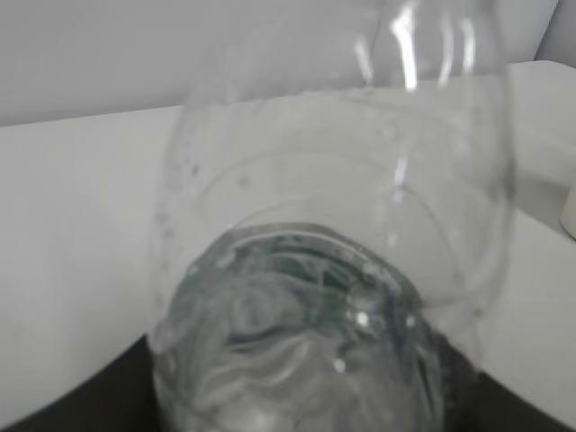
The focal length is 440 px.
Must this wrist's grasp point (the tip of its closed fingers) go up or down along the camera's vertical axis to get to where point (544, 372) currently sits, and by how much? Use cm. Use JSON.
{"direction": "down", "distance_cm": 4.2}

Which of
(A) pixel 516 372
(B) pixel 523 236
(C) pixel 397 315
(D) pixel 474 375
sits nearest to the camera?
(D) pixel 474 375

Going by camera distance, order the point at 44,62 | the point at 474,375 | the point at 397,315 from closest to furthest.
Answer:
the point at 474,375 → the point at 397,315 → the point at 44,62

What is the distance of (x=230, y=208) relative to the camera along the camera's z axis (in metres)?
0.263

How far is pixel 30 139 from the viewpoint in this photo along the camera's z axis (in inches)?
11.44

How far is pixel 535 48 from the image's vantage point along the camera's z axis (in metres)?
0.737

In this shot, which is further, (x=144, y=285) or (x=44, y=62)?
(x=44, y=62)

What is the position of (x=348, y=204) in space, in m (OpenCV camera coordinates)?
(0.038, 0.003, 0.279)

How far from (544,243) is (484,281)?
68mm

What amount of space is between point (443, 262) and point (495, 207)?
0.086 metres

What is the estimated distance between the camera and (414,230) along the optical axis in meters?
0.267

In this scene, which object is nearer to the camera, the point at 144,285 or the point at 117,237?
the point at 144,285

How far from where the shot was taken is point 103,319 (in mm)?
180

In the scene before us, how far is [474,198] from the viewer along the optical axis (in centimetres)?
31.0

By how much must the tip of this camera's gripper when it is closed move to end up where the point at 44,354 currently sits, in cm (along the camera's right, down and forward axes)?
(-9.1, 2.4, 4.3)

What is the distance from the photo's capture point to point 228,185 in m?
0.281

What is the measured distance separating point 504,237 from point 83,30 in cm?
31.3

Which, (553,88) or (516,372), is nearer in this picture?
(516,372)

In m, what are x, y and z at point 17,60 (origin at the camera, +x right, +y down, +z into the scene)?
(-0.180, -0.093, 0.297)

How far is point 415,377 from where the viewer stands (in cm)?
9.2

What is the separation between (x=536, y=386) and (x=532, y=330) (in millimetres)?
34

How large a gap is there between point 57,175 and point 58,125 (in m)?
0.070

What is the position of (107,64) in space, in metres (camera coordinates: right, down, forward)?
(-0.136, -0.103, 0.336)

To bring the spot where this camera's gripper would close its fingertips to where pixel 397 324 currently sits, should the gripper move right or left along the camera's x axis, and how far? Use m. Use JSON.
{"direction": "right", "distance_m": 0.023}

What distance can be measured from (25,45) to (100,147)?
8.3cm

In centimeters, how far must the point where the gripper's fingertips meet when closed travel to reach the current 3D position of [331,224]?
14.3

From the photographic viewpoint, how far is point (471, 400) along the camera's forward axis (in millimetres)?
74
